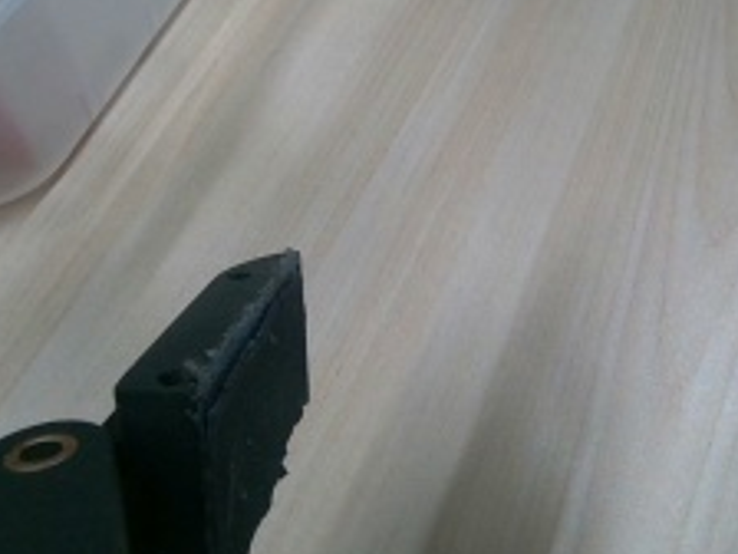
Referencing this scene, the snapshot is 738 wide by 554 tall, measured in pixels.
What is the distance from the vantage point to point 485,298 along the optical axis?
0.15 meters

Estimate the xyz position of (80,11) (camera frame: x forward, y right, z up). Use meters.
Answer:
(0.136, -0.051, 0.048)

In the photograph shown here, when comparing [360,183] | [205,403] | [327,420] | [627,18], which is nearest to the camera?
[205,403]

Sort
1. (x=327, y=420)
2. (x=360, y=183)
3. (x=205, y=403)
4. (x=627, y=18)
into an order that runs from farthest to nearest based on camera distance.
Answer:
1. (x=627, y=18)
2. (x=360, y=183)
3. (x=327, y=420)
4. (x=205, y=403)

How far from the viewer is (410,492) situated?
0.455 feet

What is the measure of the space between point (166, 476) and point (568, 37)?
6.20 inches

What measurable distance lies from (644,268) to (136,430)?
123 millimetres

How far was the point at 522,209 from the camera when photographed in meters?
0.16

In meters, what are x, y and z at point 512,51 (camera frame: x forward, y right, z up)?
(0.182, 0.037, 0.059)

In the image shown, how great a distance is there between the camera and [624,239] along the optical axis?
161 millimetres

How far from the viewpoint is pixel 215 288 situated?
0.09 m

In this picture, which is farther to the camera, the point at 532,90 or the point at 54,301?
the point at 532,90

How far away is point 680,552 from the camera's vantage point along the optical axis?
0.440 feet

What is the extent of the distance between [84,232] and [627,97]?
0.434ft

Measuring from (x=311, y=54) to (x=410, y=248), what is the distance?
0.189ft

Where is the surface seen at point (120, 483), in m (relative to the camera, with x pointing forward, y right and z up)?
(0.071, -0.023, -0.019)

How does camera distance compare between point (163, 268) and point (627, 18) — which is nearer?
point (163, 268)

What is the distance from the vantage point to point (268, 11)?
184mm

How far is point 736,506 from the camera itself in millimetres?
138

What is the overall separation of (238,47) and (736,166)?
127 mm

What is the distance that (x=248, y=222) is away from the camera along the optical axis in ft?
0.53

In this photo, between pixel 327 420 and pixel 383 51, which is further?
pixel 383 51

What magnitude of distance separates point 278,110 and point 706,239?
10.6 centimetres
